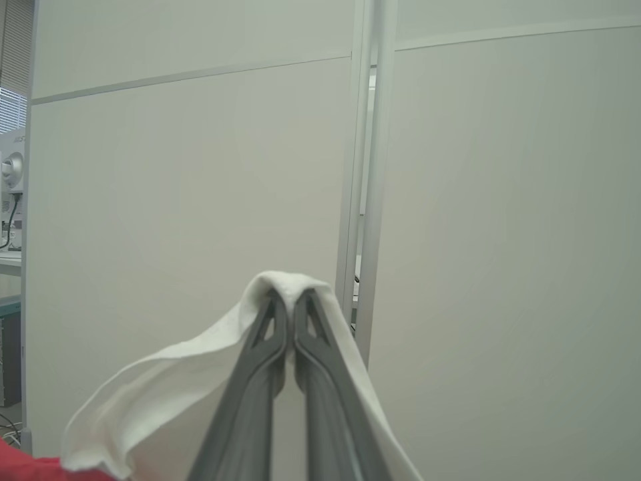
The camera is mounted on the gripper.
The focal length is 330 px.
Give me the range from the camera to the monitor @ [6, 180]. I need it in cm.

89.8

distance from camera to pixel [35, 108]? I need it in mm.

868

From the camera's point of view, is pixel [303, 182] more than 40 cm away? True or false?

true

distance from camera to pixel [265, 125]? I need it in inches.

27.2

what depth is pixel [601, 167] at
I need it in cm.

53.6

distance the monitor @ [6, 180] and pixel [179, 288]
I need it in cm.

70.9

